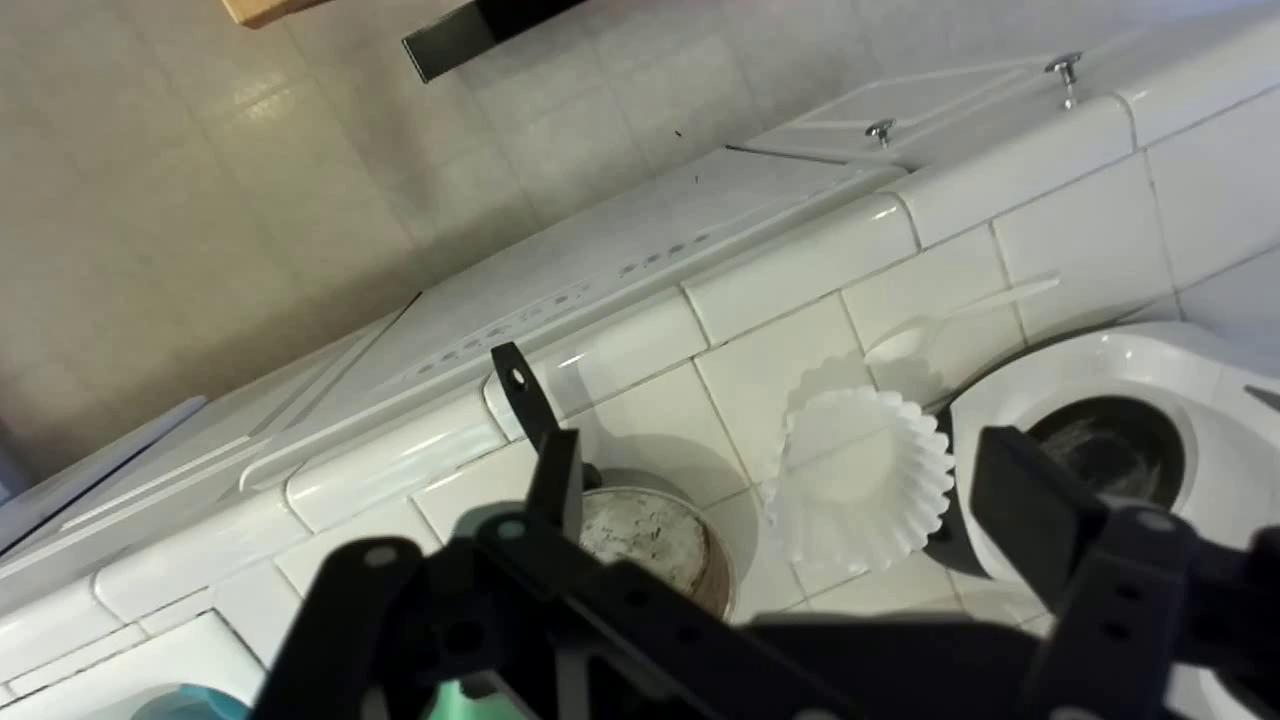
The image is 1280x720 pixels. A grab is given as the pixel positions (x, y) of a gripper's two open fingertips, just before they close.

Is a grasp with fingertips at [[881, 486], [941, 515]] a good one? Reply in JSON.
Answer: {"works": true}

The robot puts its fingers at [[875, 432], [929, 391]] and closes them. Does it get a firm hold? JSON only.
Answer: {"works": true}

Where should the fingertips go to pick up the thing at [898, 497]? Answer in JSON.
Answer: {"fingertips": [[893, 441], [935, 409]]}

